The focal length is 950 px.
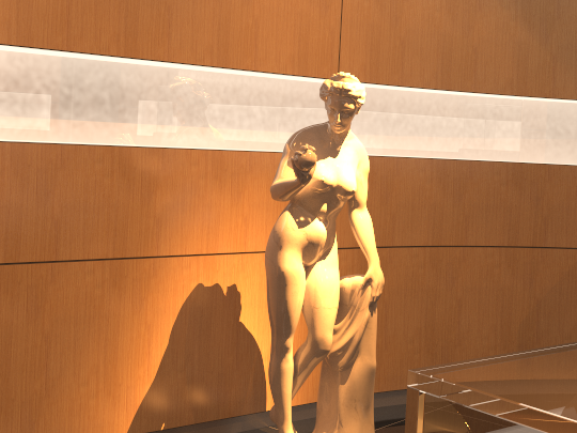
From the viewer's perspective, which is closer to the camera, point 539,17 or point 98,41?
point 98,41

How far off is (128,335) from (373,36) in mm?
2087

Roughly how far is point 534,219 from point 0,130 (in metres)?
3.24

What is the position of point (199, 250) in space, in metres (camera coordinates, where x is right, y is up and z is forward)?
(-0.43, -0.16, 4.67)

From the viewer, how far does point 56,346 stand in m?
4.28

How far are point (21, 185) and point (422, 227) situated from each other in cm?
238

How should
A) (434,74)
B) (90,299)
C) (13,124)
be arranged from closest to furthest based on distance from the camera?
1. (13,124)
2. (90,299)
3. (434,74)

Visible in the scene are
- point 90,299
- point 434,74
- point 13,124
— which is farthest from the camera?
point 434,74

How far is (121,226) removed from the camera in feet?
14.4

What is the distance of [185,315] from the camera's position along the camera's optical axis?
4.66 metres

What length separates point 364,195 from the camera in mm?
4422

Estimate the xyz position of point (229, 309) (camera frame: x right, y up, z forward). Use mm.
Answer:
(-294, -462, 4817)

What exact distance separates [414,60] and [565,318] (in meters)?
1.88

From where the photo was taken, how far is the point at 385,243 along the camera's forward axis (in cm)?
539

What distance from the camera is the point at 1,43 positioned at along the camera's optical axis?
3.98m

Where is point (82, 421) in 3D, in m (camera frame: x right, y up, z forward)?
(-0.92, -0.91, 4.40)

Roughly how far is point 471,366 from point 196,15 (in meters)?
3.45

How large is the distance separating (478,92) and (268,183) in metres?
1.52

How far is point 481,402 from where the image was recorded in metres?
1.22

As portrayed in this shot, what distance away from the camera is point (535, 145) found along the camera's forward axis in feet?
18.8

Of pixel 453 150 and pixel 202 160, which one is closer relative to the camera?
pixel 202 160

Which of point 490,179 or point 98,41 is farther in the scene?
point 490,179

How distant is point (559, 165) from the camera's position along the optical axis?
18.9 ft
